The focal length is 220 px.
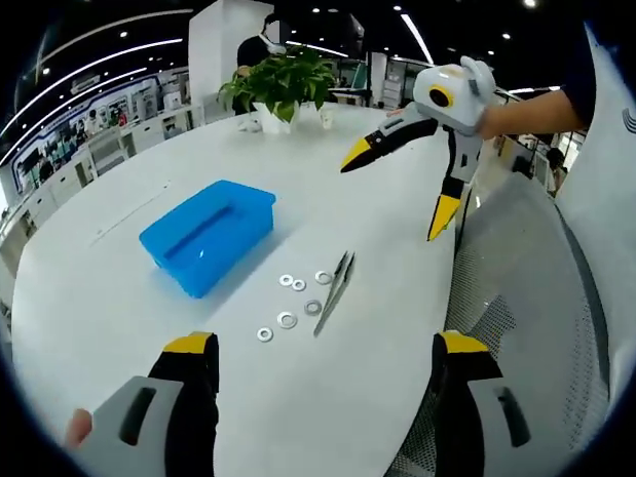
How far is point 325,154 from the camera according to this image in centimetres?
55.7

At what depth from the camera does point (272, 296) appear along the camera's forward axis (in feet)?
0.75

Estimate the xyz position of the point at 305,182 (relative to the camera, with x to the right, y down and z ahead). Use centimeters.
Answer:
(-2.5, -11.5, 43.0)

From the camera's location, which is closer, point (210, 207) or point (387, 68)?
point (210, 207)

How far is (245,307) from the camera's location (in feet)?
0.70

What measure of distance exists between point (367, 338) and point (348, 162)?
0.20 meters

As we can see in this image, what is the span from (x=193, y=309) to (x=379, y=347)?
0.660 feet

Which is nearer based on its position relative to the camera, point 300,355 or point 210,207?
point 300,355

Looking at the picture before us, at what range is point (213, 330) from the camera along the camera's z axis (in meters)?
0.19

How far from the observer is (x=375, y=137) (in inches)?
9.22

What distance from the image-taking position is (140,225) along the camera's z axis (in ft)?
1.01

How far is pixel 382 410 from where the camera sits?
138 millimetres

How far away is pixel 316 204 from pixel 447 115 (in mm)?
251

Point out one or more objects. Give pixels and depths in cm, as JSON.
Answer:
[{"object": "container", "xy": [210, 233], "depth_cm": 29.7}]

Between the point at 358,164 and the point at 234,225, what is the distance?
0.653ft

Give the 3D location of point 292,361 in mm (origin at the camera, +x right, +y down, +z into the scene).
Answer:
(-24, 112, 174)

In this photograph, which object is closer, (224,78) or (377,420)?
(377,420)

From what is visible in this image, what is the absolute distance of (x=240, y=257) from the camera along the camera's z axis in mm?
266
